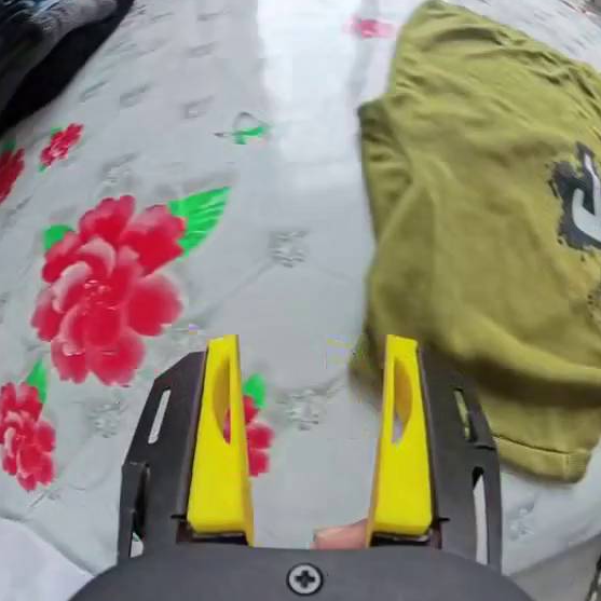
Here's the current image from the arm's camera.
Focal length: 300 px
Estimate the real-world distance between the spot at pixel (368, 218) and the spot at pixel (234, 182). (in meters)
Straight line: 0.14 meters.

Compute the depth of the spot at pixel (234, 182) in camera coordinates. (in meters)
Approximately 0.30 meters.

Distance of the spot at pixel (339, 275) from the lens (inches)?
It's 10 inches away.

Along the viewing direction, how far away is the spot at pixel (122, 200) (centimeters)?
Around 31 centimeters.

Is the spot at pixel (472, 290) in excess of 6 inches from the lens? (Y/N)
Y

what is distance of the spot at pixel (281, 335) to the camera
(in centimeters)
Depth: 25 centimeters.

